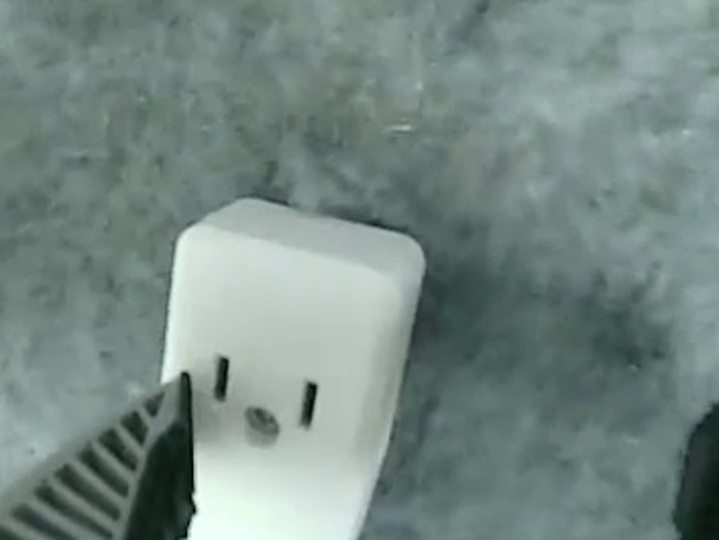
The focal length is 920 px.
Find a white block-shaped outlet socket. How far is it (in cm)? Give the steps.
Location: (292, 398)
Edges: (195, 396), (389, 432)
Size in pixels = √((389 - 195)² + (432 - 396)²) = 197 px
Real size ≈ 2.8 cm
Depth = focal length × real size / size in pixels = 920 × 2.8 / 197 = 13.1 cm
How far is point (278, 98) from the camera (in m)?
0.136
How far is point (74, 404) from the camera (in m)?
0.154
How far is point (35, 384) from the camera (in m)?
0.155
